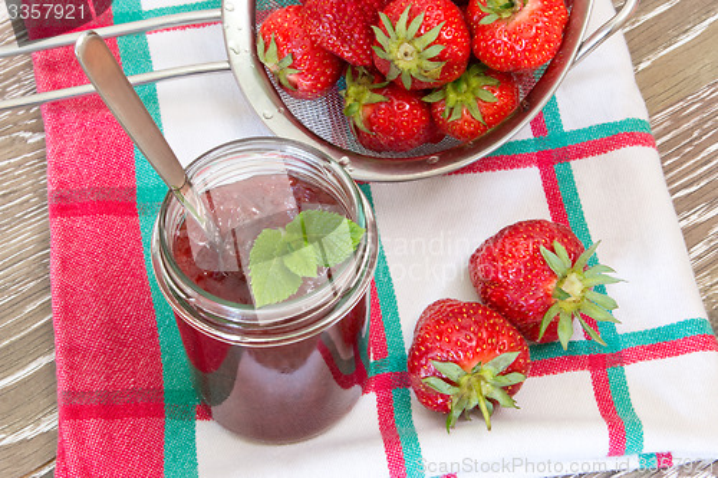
Q1. What's the distance from my viewpoint to the metal spoon? Answer in a sentence.
A1. The z-distance from the camera to the metal spoon is 0.381 metres.

Q2. What's the distance from my viewpoint to the glass jar @ [290, 333]? Answer in a sentence.
A2. The z-distance from the camera to the glass jar @ [290, 333] is 0.408 metres.

Q3. What's the distance from my viewpoint to the green mint sprig? Answer in a sentence.
A3. The z-distance from the camera to the green mint sprig is 0.404 metres.

Q4. What's the distance from my viewpoint to the fresh strawberry @ [542, 280]? Answer in a sentence.
A4. The z-distance from the camera to the fresh strawberry @ [542, 280] is 0.472 metres.

Q5. What's the distance from my viewpoint to the jar rim? Answer in a sentence.
A5. The z-distance from the camera to the jar rim is 0.399 metres.

